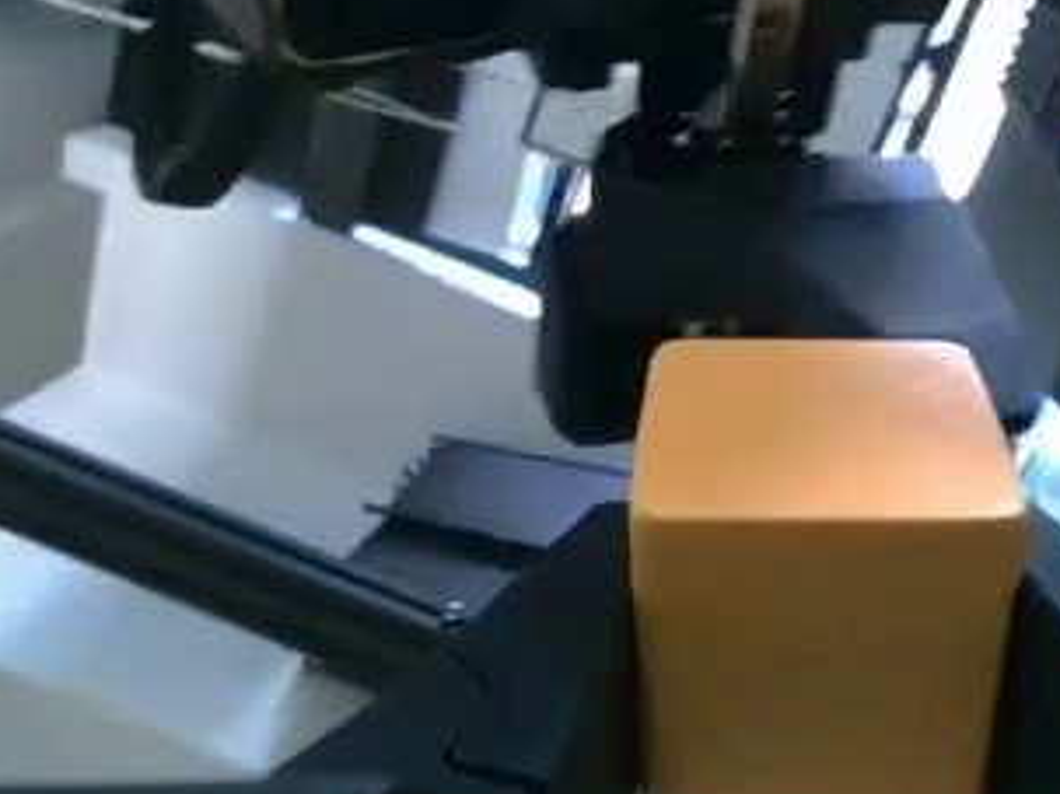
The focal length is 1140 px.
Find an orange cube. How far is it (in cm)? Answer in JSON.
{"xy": [820, 571], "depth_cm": 8.5}
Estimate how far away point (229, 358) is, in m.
3.367
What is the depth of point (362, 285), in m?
3.258
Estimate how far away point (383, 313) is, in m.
3.275
